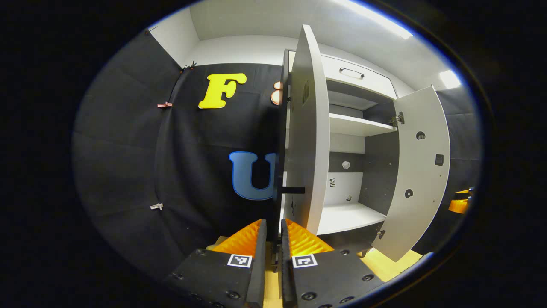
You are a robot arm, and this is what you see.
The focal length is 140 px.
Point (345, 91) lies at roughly 16.8 cm from the camera.
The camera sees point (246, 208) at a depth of 28.5 cm.
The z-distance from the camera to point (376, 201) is 19.0 cm.
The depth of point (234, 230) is 27.8 cm.
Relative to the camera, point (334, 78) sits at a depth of 14.3 cm.
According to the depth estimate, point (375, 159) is 20.9 cm from the camera.
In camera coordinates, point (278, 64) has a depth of 31.8 cm.
